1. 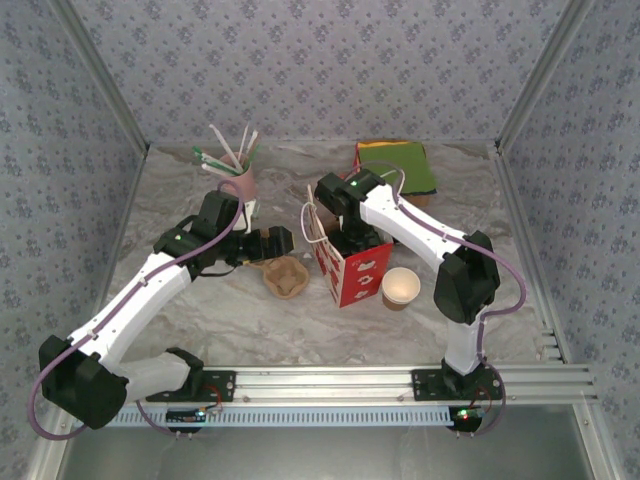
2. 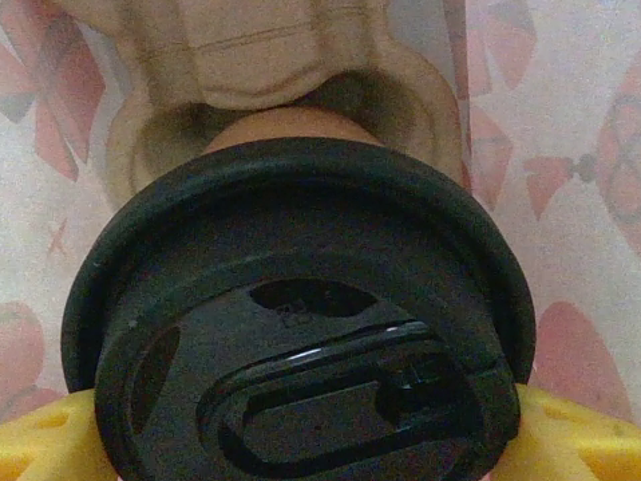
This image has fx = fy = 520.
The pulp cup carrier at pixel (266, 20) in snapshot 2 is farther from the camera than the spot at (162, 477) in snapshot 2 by 5 cm.
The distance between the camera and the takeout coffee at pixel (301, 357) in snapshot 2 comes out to 8 cm.
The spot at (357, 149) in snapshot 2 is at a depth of 8 cm.
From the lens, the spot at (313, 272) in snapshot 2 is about 7 cm away.
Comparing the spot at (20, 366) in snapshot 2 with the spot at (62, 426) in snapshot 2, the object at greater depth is the spot at (20, 366) in snapshot 2.
